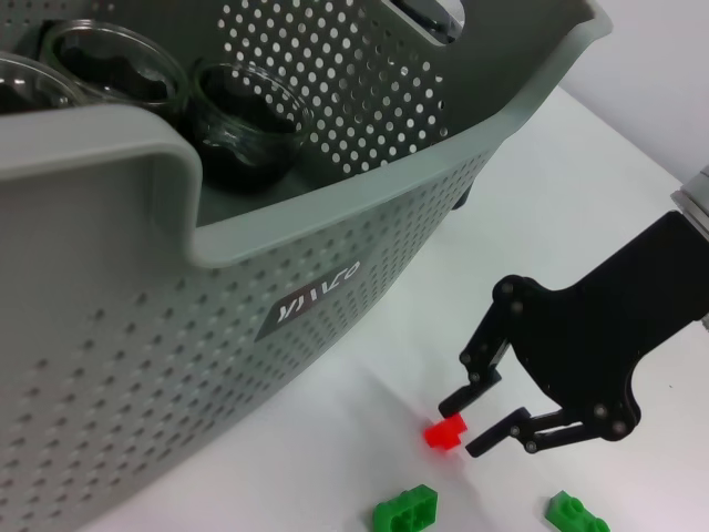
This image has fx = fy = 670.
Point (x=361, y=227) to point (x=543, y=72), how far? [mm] About 110 millimetres.
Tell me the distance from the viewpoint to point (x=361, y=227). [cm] Point (x=361, y=227) sits about 21.3 centimetres away.
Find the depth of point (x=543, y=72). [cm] The depth is 26.6 centimetres.
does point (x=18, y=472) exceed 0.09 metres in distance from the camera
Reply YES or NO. YES
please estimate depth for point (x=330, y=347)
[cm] Close to 36.2 centimetres.
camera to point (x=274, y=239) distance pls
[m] I'd estimate 0.149 metres.
